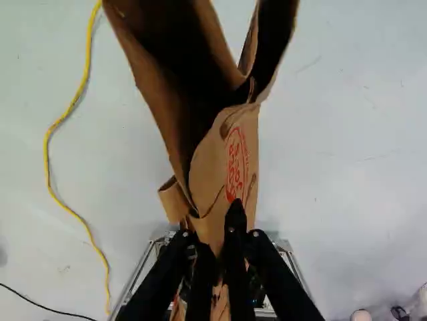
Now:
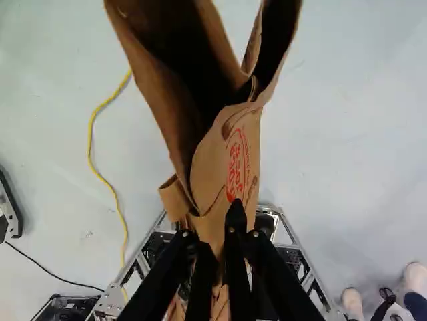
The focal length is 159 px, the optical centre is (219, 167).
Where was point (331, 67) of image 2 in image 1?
[356, 64]
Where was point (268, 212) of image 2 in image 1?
hidden
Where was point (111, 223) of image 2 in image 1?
[88, 257]
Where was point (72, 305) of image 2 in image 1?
out of view
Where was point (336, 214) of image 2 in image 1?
[351, 240]
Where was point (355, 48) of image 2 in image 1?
[387, 39]
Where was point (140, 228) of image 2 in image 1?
[122, 262]
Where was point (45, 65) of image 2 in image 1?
out of view
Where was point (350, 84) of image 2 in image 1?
[379, 87]
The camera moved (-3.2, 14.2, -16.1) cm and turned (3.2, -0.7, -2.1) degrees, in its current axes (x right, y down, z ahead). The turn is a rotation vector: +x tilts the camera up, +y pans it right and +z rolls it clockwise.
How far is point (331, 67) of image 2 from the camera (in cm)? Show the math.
Same point in image 1: (356, 64)
Lens distortion: small
Without the rotation = (356, 64) rotated by (-3.2, 0.7, 2.1) degrees = (358, 80)
Shift in x = 358 - 331 = 27 px
Pixels from centre = 358 - 219 = 139 px
Depth = (focal length * move right - pixels from centre * move ahead) / shift = (159 * (-3.2) - 139 * (-16.1)) / 27 = (-508.8 - (-2237.9)) / 27 = 1729.1 / 27 = 64.0 cm
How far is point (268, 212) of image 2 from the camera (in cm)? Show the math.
Same point in image 1: hidden, so can't triangulate
Depth by eye ~ 76.3 cm
